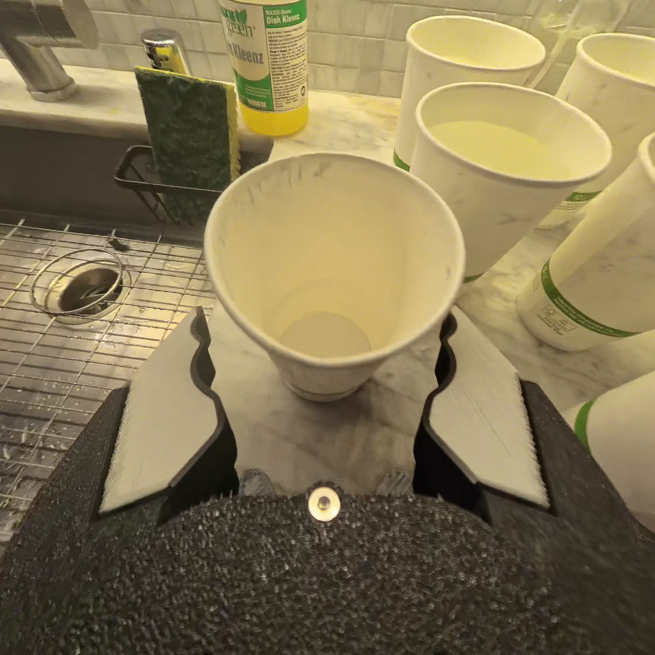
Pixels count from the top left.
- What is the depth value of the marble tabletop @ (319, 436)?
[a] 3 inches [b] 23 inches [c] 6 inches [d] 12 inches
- [c]
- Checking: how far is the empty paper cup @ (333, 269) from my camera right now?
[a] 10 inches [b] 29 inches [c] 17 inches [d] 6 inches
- [d]
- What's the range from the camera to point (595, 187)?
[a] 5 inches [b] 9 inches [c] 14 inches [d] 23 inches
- [b]
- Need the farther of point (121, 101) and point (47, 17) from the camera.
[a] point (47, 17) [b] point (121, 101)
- [b]
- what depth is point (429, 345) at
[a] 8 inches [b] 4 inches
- [a]
